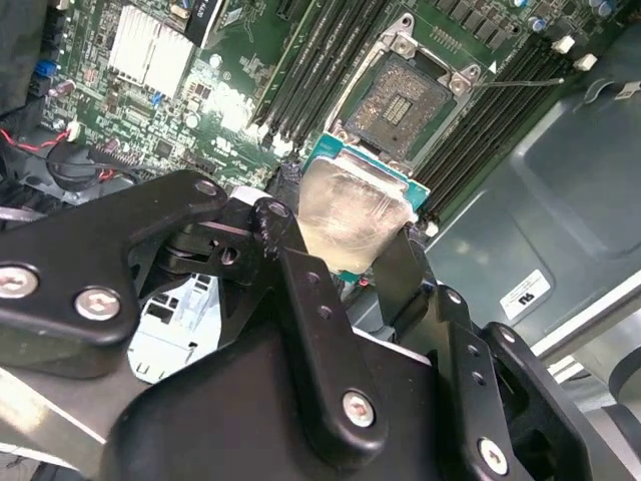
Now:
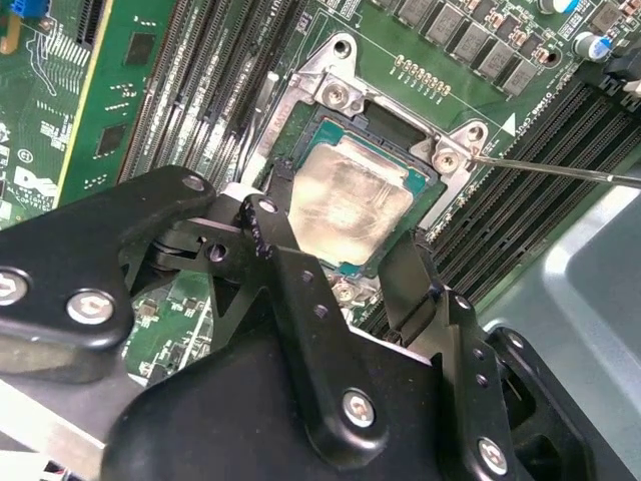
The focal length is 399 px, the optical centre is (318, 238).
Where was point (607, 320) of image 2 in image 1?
[540, 175]
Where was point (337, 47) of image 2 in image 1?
[403, 21]
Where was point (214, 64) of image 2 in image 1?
[340, 28]
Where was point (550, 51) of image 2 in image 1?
[514, 26]
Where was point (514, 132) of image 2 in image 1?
[495, 71]
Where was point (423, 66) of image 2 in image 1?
[447, 32]
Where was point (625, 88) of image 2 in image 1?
[551, 46]
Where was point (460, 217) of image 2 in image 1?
[463, 122]
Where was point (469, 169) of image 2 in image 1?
[469, 92]
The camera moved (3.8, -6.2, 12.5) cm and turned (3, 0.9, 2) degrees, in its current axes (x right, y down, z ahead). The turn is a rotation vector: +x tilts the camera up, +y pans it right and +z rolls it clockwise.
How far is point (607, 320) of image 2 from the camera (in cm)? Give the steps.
Match in image 1: (540, 175)
Lens distortion: small
Without the rotation = (540, 175) rotated by (-3, -0.9, -2) degrees = (528, 189)
Shift in y = 189 - 320 = -131 px
Pixels from centre = 189 - 238 = -49 px
Depth = (focal length × move down - pixels from centre × move ahead) / shift = (399 × (-6.2) - (-49) × 12.5) / (-131) = (-2473.8 - (-612.5)) / (-131) = -1861.3 / (-131) = 14.2 cm
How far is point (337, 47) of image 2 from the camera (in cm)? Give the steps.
Match in image 1: (403, 21)
Lens distortion: small
Without the rotation = (403, 21) rotated by (-3, -0.9, -2) degrees = (387, 45)
Shift in x = 387 - 337 = 50 px
Pixels from centre = 387 - 318 = 69 px
Depth = (focal length × move right - pixels from centre × move ahead) / shift = (399 × 3.8 - 69 × 12.5) / 50 = (1516.2 - 862.5) / 50 = 653.7 / 50 = 13.1 cm
